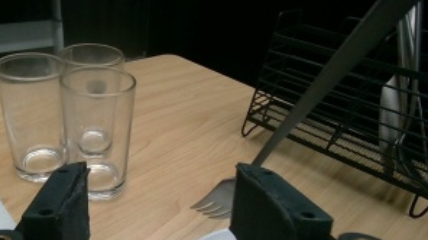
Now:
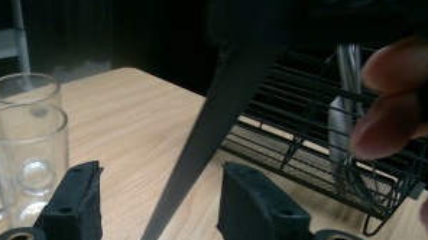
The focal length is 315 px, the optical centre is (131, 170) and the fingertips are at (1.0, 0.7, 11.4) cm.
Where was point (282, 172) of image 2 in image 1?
[329, 152]
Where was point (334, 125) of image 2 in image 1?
[387, 104]
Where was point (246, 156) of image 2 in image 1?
[292, 135]
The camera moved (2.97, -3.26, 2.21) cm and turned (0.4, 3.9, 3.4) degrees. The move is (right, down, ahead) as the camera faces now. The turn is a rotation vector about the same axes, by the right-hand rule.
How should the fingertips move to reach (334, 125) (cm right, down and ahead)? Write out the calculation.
In image 1: (387, 104)
Lens distortion: small
Corrected for the turn = (387, 104) rotated by (-0.4, -3.9, -3.4) degrees = (349, 96)
Disparity in y = 96 - 125 = -29 px
Pixels from centre = 96 - 170 = -74 px
Depth = (focal length * move down - pixels from centre * move ahead) / disparity = (315 * (-3.26) - (-74) * 2.21) / (-29) = (-1026.9 - (-163.54)) / (-29) = -863.36 / (-29) = 29.8 cm
Right of the camera ≈ 19.4 cm
Down from the camera ≈ -4.3 cm
Offset = (right, down, depth) - fingertips = (19.4, -4.3, 29.8) - (1.0, 0.7, 11.4) = (18.4, -5.0, 18.4) cm
Between the fingers? no
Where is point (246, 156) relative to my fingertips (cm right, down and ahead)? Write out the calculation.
In image 1: (292, 135)
Lens distortion: small
Corrected for the turn = (292, 135) rotated by (-0.4, -3.9, -3.4) degrees = (264, 130)
Disparity in y = 130 - 156 = -26 px
Pixels from centre = 130 - 170 = -40 px
Depth = (focal length * move down - pixels from centre * move ahead) / disparity = (315 * (-3.26) - (-40) * 2.21) / (-26) = (-1026.9 - (-88.4)) / (-26) = -938.5 / (-26) = 36.1 cm
Right of the camera = (x - centre x) * depth / focal length = (246 - 131) * 36.1 / 315 = 13.2 cm
Down from the camera = (y - centre y) * depth / focal length = (156 - 170) * 36.1 / 315 = -1.6 cm
Offset = (right, down, depth) - fingertips = (13.2, -1.6, 36.1) - (1.0, 0.7, 11.4) = (12.2, -2.3, 24.7) cm
Between the fingers? no
